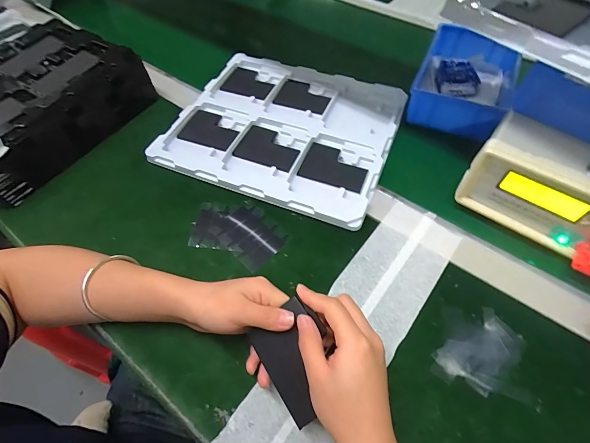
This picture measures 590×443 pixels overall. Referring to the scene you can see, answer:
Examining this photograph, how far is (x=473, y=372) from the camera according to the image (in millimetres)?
309

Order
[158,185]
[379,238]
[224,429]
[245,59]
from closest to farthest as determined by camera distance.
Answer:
[224,429] → [379,238] → [158,185] → [245,59]

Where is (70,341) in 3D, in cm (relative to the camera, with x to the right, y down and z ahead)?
(-52.7, 28.2, 74.9)

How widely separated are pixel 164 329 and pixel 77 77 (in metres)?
0.391

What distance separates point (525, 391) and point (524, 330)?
5.9cm

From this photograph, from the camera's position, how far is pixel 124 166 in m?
0.465

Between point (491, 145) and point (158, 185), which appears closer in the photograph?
point (491, 145)

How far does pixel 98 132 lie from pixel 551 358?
646 mm

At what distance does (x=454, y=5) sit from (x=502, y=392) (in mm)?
365

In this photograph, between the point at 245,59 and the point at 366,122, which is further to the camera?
the point at 245,59

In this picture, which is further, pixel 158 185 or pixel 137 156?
pixel 137 156

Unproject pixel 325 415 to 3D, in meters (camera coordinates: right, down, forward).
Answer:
(0.022, 0.138, 0.227)

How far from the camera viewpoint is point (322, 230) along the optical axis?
0.397m

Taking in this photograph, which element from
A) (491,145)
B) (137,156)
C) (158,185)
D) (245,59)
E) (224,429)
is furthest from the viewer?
(245,59)

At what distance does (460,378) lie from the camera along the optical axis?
1.006 ft

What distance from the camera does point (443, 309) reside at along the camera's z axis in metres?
0.342

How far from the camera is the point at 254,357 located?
0.291m

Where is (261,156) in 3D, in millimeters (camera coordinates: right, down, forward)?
(-49, -96, 466)

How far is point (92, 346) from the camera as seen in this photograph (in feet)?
2.570

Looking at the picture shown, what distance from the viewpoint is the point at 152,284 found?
30.6cm

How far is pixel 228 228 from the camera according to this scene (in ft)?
1.325

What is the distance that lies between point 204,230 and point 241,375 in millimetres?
178

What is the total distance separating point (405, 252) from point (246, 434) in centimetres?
25.2
